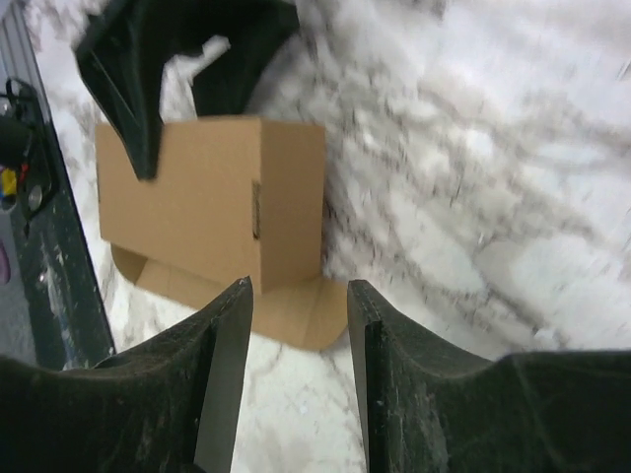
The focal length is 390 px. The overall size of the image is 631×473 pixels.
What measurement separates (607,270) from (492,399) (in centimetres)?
17.6

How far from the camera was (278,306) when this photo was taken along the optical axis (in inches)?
10.18

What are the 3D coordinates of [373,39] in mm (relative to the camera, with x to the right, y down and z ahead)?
(37, -133, 258)

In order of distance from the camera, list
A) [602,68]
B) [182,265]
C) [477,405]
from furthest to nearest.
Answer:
1. [182,265]
2. [602,68]
3. [477,405]

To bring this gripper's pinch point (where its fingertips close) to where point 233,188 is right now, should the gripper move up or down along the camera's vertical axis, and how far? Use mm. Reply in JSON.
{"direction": "up", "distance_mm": 44}

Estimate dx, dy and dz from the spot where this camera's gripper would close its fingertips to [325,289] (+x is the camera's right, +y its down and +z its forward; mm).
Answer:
(12, 14, 94)

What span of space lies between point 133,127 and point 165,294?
14.1 cm

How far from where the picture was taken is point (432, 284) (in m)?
0.217

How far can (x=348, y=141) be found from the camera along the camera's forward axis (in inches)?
10.13

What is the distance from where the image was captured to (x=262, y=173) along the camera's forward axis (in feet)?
0.624

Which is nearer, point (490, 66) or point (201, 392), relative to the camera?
point (201, 392)

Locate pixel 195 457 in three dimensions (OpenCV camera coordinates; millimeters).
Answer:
(-26, 47, 82)

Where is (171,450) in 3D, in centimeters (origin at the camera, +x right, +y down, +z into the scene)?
(-2.6, 3.8, 6.9)

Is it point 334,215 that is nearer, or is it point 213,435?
point 213,435

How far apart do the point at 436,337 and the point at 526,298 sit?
0.420 ft

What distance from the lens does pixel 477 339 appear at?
20.1 centimetres

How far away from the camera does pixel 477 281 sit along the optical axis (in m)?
0.205

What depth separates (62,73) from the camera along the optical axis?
0.492 meters

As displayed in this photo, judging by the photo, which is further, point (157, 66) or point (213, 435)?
point (157, 66)

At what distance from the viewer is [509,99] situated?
209 millimetres

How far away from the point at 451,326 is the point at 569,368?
18.6cm

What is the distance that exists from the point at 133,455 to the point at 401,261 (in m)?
0.186

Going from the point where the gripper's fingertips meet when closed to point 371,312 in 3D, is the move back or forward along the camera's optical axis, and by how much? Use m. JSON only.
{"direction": "back", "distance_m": 0.040}

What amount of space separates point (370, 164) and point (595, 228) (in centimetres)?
12.5

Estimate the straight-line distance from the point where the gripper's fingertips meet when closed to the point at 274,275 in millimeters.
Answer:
62

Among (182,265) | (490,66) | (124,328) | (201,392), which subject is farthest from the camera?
(124,328)

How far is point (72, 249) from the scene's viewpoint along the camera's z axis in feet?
1.387
